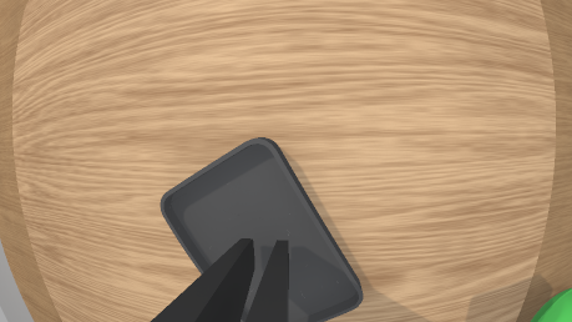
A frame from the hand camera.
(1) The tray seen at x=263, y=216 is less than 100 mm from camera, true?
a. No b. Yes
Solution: a
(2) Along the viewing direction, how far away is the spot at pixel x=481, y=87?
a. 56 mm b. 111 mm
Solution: b
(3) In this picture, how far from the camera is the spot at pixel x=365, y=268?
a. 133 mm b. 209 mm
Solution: a
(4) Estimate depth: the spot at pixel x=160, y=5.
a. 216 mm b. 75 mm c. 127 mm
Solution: c
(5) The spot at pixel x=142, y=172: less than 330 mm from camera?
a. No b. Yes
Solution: b
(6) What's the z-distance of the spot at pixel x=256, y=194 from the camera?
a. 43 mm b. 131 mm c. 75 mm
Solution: b
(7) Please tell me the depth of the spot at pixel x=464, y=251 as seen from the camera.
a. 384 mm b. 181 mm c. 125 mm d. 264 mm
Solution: c
